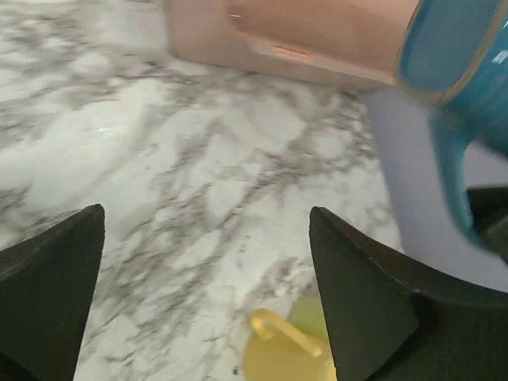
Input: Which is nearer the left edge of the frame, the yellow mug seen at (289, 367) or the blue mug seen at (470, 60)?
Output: the yellow mug
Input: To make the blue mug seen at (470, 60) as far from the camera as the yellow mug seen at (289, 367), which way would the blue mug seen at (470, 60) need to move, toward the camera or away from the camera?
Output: away from the camera
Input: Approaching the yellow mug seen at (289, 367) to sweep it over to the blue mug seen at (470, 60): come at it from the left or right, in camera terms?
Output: left
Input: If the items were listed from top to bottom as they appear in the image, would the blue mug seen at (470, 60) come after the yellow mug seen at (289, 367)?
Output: no
